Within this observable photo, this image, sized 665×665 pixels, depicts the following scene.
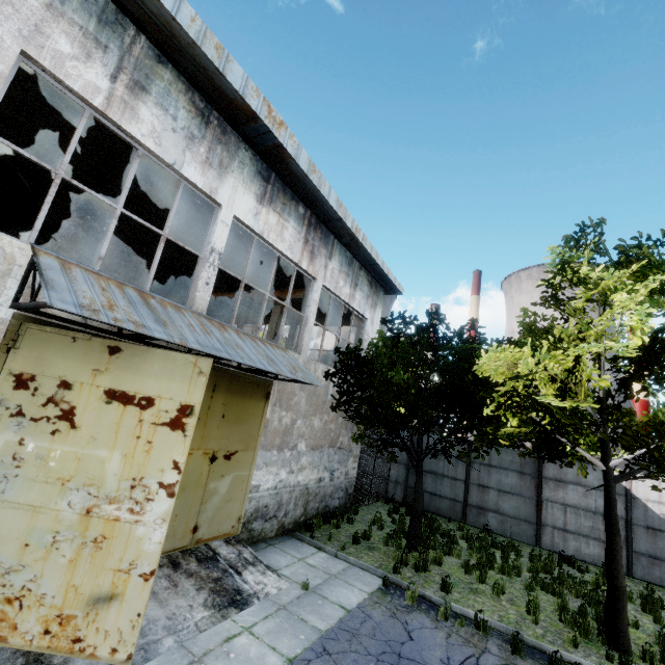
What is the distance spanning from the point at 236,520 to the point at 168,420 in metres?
5.14

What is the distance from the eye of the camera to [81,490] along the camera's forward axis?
174 inches

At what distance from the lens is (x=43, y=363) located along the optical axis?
4.74 meters

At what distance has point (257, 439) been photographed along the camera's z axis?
8977 mm

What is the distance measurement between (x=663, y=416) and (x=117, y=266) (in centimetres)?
2506

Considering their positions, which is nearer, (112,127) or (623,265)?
(112,127)

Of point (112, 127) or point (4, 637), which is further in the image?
point (112, 127)

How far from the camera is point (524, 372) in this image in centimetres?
848

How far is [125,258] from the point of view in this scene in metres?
18.7

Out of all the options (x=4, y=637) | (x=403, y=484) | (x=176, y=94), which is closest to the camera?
(x=4, y=637)

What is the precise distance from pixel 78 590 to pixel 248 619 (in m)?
3.12

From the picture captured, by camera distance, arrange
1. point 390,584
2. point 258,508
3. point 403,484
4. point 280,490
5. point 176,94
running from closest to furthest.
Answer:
point 176,94 < point 390,584 < point 258,508 < point 280,490 < point 403,484

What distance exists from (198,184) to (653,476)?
1230 cm

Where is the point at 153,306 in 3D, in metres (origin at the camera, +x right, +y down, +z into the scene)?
(-3.18, -0.47, 5.89)

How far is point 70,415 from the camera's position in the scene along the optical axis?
15.1ft

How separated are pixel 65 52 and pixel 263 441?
8717mm

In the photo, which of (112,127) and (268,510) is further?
(268,510)

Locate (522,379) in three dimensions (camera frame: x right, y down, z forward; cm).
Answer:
(479, 120, 841)

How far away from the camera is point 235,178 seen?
8109mm

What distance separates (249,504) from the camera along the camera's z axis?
8.87 meters

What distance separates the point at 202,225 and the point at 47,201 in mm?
8528

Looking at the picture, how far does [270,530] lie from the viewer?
9.59 metres

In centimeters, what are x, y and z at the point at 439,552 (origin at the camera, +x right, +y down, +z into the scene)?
(354, 730, 1104)
